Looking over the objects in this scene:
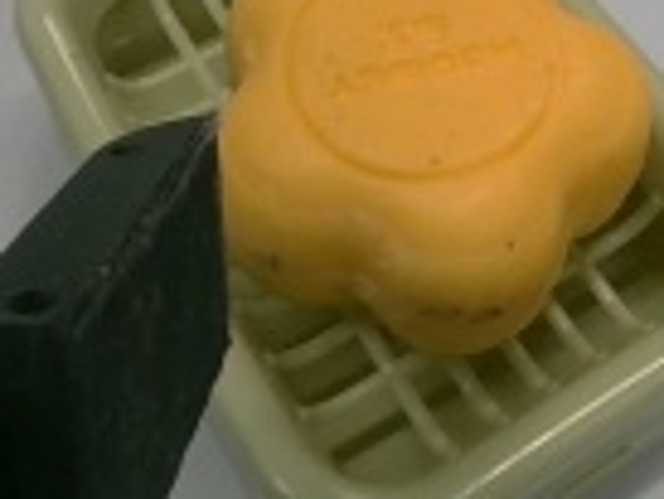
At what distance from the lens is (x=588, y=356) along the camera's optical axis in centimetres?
16.0

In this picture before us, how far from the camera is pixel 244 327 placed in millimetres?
162

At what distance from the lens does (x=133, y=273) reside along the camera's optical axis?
79 millimetres

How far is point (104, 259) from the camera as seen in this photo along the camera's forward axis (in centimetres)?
7.7

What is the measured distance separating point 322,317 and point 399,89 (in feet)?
0.13

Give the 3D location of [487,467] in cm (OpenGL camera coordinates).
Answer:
(2.0, -2.8, -13.9)

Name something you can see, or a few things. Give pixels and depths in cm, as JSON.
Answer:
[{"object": "pale green slatted soap dish", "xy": [574, 438], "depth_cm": 14.1}, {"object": "orange flower-shaped soap", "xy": [438, 128], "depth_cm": 13.7}]

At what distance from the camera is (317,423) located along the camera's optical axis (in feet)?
0.52

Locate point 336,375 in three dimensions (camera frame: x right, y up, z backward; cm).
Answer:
(0.1, -1.9, -16.3)

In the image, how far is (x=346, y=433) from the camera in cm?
15.8

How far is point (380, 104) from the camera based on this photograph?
0.458 ft

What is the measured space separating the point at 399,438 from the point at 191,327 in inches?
3.02

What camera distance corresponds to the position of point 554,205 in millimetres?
137

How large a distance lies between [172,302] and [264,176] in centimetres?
5.5

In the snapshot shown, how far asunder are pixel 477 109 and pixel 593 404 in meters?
0.04
